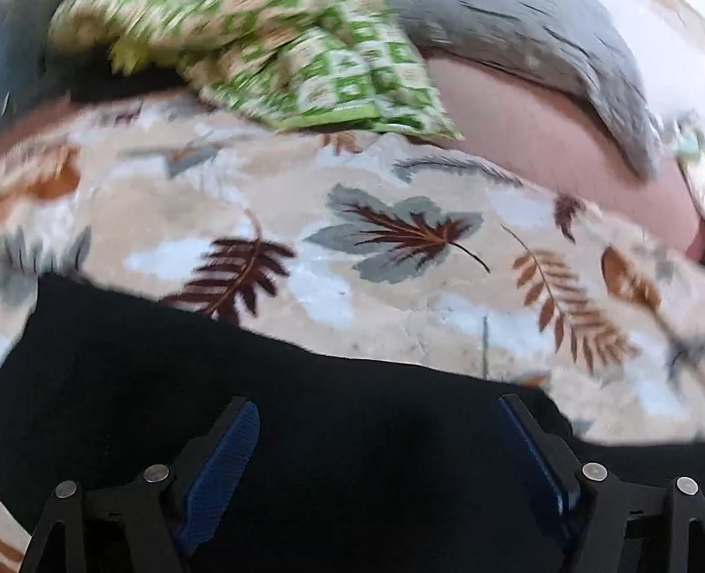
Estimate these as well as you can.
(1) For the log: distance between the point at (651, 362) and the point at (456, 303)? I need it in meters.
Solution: 0.229 meters
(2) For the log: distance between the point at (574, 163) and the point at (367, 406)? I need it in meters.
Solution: 0.581 meters
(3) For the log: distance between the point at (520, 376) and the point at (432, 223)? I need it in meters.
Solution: 0.165 meters
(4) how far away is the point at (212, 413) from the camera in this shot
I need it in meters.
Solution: 0.140 meters
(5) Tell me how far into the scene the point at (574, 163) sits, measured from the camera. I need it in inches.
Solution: 19.9 inches
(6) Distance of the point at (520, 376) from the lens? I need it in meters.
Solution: 0.213 meters
